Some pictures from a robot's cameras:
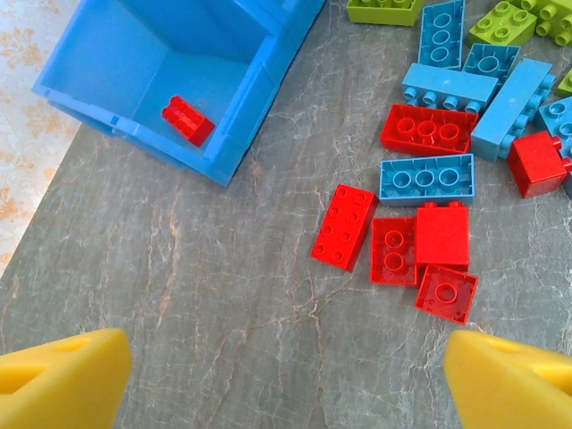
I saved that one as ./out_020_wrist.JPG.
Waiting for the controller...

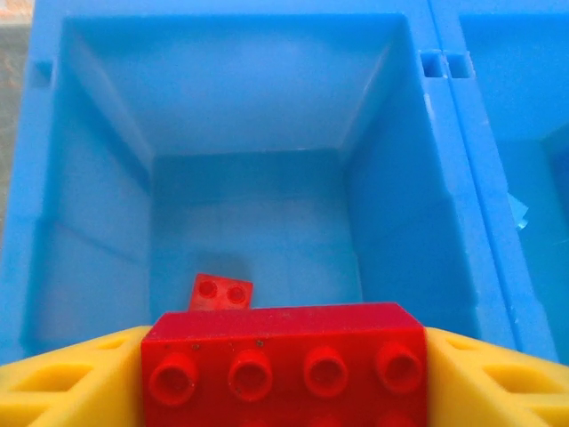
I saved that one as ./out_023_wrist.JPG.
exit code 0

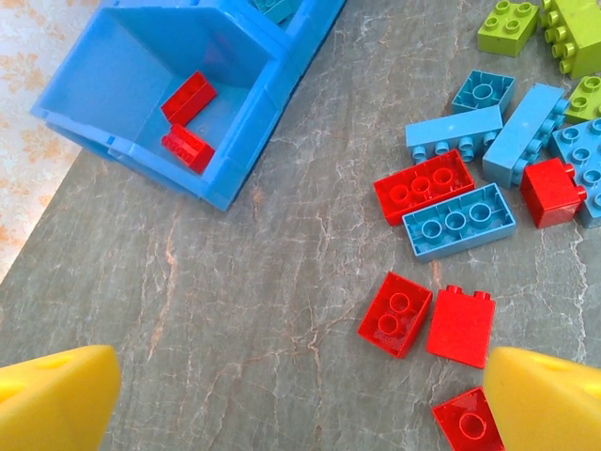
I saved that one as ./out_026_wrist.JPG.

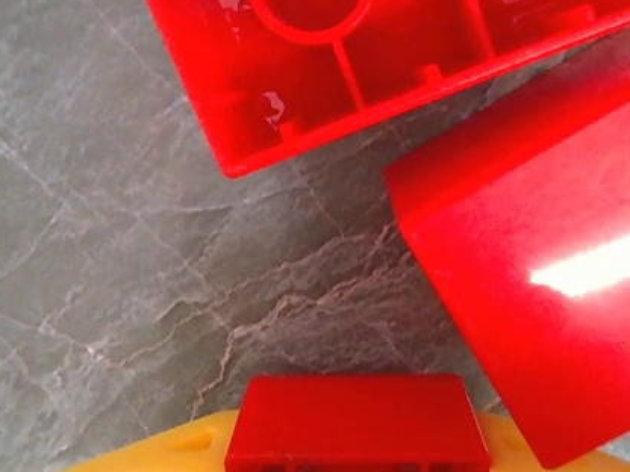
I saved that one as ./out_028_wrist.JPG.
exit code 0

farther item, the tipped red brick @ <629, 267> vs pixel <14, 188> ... pixel <14, 188>
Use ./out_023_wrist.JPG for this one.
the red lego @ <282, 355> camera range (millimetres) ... 74
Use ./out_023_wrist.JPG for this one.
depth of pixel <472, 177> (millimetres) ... 119
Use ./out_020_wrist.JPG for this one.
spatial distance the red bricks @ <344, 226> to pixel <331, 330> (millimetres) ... 82
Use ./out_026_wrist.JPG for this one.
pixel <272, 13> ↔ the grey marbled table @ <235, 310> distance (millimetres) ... 338
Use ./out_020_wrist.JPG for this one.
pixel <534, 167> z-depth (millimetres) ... 218
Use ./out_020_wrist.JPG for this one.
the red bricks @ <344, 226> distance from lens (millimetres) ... 274
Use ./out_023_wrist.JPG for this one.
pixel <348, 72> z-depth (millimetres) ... 166
